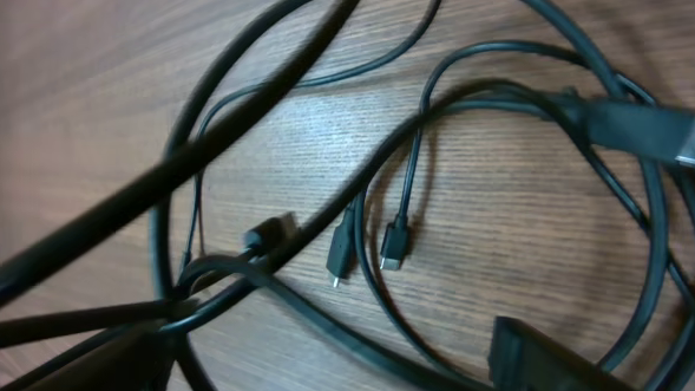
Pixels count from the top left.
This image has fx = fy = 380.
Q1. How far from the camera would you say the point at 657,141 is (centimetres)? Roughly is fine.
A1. It's 10 cm away.

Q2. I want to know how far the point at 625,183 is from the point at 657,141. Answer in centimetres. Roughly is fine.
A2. That's roughly 3 cm.

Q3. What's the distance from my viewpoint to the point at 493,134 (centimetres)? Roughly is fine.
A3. Maybe 15 cm.

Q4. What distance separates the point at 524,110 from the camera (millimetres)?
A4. Somewhere near 143 mm.

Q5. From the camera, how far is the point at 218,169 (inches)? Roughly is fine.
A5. About 9 in from the camera.

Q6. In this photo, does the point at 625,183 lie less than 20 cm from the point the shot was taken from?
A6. Yes

